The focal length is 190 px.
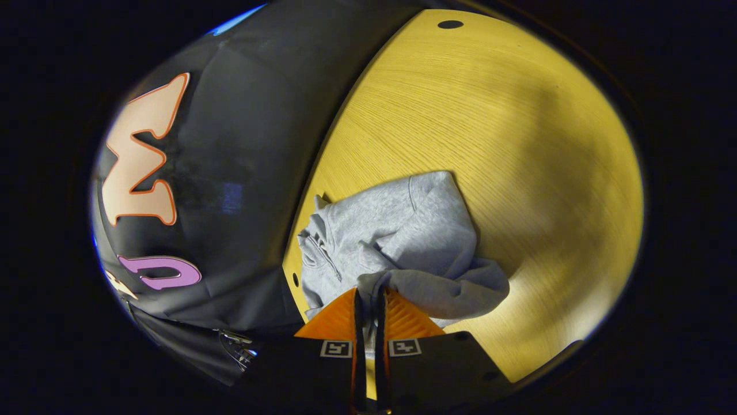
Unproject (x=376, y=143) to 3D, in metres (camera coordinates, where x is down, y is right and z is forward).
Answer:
(-0.121, 0.011, 0.268)

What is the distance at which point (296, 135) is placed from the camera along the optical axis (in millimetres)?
308

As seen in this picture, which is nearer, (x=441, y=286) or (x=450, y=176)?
(x=441, y=286)

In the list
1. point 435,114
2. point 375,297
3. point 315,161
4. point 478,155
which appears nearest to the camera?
point 375,297

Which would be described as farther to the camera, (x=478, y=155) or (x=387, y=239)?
(x=387, y=239)

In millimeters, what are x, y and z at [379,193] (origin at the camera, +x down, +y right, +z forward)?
(-25, 13, 220)

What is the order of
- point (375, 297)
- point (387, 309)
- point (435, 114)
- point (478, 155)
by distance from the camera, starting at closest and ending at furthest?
point (387, 309), point (375, 297), point (478, 155), point (435, 114)

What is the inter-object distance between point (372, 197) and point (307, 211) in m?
0.278

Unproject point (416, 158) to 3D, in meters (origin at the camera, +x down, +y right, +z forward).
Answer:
(-0.075, 0.058, 0.212)

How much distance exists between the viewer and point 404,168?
0.228 m

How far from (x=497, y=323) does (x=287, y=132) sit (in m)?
0.445

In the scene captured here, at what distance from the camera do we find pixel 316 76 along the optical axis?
0.740 ft

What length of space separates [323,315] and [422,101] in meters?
0.275

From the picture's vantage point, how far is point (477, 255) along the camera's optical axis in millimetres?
154

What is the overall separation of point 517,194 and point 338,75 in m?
0.346

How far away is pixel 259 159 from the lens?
0.995 feet

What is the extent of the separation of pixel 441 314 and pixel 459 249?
0.067 meters

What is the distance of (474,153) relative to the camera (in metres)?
0.155

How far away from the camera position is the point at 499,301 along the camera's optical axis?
0.351ft

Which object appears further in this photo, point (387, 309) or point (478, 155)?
point (478, 155)

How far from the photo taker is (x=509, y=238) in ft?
0.425

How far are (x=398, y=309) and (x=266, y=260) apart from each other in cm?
57.8

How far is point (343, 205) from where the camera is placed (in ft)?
0.904
